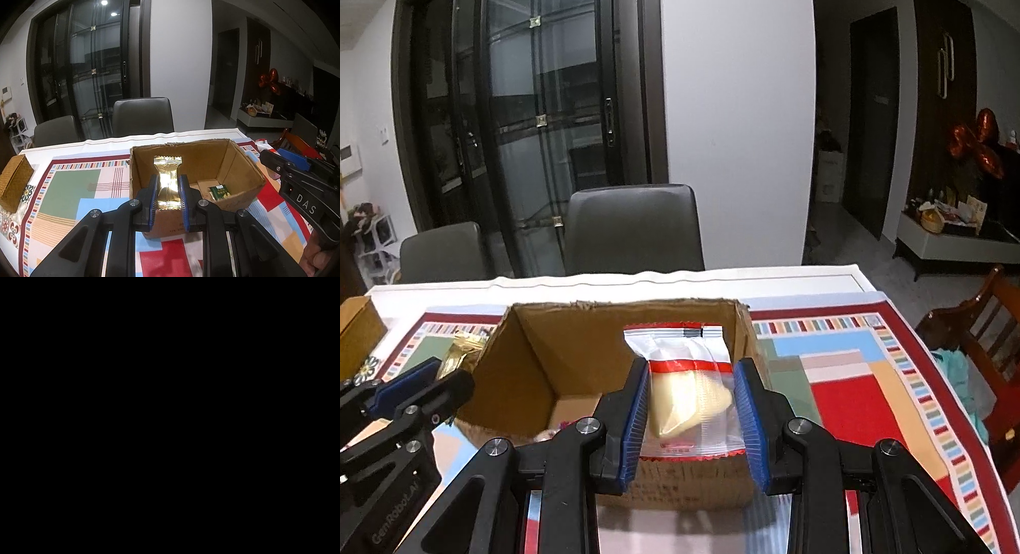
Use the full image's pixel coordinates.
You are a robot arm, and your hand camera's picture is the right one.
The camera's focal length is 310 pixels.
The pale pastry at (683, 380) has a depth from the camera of 11.2 centimeters.
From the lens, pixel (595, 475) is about 6.1 centimeters away.
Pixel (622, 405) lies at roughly 8.4 centimeters from the camera.
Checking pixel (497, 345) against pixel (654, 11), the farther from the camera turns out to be pixel (654, 11).
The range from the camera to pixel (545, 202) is 144.1 centimeters.
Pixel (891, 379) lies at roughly 34.6 centimeters from the camera.
